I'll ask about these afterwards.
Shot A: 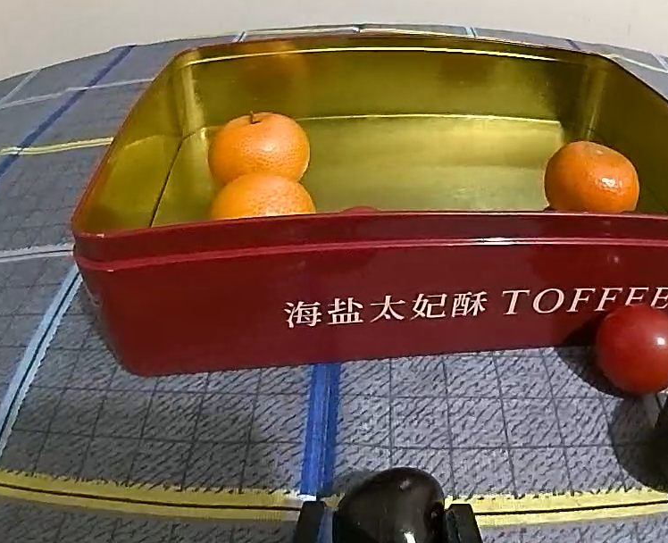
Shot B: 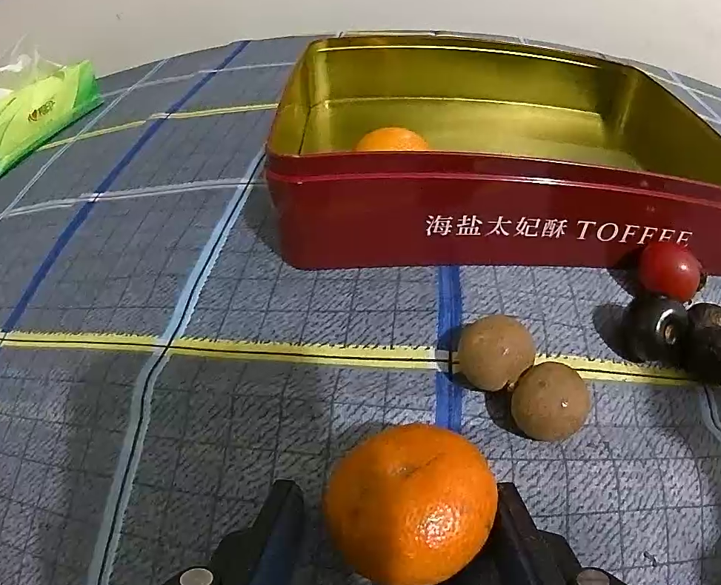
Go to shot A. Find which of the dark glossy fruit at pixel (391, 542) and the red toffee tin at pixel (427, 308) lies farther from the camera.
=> The red toffee tin is further away.
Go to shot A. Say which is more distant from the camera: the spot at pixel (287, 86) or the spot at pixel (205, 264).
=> The spot at pixel (287, 86) is farther.
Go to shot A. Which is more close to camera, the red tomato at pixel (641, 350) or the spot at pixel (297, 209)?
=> The red tomato at pixel (641, 350) is in front.
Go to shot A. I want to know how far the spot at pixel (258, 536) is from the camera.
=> Maybe 12.1 cm.
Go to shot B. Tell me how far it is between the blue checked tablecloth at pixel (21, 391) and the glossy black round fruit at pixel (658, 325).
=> Just about 25.5 cm.
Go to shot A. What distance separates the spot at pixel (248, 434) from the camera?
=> Its depth is about 14.5 cm.
